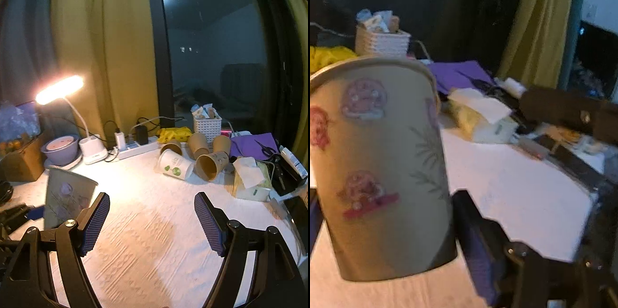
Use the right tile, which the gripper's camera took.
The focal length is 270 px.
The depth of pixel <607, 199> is 184.9 cm.
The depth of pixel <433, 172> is 10.3 cm.
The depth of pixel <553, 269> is 8.2 cm.
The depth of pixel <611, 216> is 178.2 cm.
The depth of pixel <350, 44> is 56.9 cm.
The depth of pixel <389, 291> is 19.8 cm.
